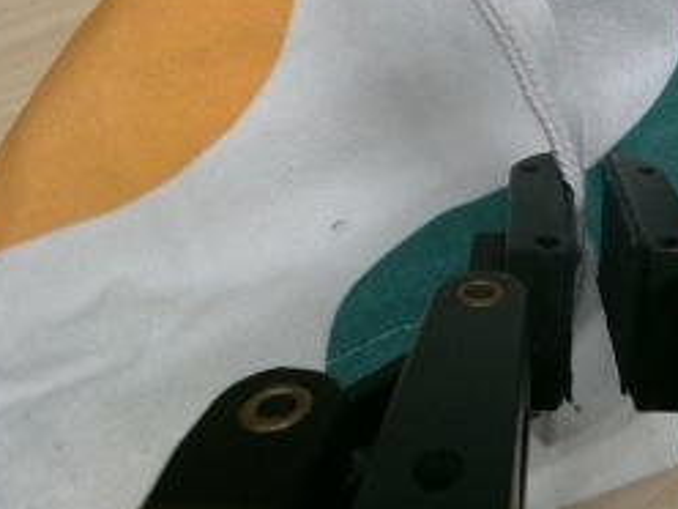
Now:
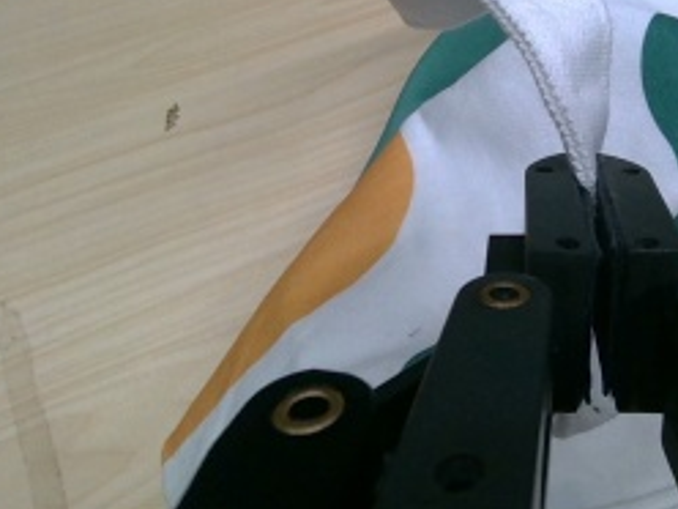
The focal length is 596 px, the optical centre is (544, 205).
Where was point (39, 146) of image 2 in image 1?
out of view
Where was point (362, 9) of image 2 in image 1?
out of view
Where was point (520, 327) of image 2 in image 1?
on the gripper
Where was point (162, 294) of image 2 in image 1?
out of view
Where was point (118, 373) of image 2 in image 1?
out of view
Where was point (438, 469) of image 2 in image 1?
on the gripper
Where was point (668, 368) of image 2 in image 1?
on the gripper
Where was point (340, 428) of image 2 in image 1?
on the gripper
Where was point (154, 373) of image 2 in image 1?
out of view
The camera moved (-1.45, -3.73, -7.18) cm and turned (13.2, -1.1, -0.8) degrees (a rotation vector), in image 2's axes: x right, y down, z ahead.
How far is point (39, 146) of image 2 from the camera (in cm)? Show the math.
In image 1: out of view, so can't triangulate
Depth ≈ 27.3 cm
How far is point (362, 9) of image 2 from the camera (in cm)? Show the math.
In image 1: out of view, so can't triangulate
Depth ≈ 33.3 cm
